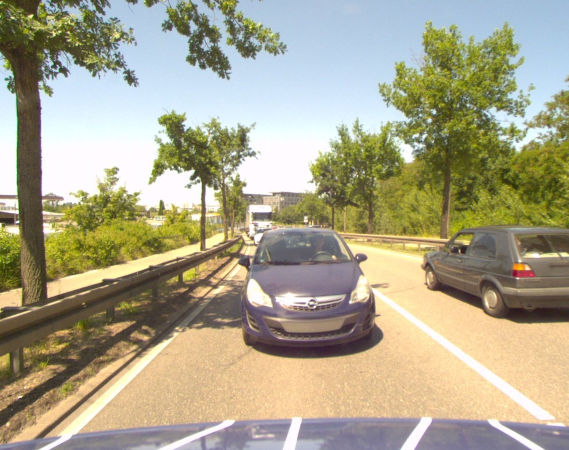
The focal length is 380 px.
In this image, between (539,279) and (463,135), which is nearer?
(539,279)

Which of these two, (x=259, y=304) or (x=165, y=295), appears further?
(x=165, y=295)

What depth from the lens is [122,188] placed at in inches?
850

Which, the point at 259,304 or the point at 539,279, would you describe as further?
the point at 539,279

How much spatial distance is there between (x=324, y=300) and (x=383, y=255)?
1508 centimetres

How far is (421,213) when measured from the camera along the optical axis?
37278mm

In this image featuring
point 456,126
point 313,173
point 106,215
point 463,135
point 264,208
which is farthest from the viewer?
point 264,208

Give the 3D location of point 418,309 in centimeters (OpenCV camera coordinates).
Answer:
(253, 158, 713)

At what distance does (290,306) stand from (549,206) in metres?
26.8

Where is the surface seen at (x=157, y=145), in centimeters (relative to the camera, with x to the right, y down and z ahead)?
(-524, -329, 1607)

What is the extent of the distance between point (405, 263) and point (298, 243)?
10.1 metres

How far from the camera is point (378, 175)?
2622 centimetres

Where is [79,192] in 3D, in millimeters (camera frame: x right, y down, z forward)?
(-11468, -1825, 21868)

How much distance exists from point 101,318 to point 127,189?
60.3 ft

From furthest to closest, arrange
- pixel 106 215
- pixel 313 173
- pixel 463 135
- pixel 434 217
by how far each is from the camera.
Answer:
pixel 313 173
pixel 434 217
pixel 106 215
pixel 463 135

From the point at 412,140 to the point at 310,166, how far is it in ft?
81.9

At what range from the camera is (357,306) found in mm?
4680

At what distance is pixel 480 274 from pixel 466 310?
3.97ft

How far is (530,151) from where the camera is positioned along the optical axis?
95.1 ft

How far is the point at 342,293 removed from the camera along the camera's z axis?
4.65 meters

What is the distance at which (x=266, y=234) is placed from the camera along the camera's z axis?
29974 millimetres

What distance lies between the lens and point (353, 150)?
89.0 feet

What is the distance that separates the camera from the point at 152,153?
1737 centimetres
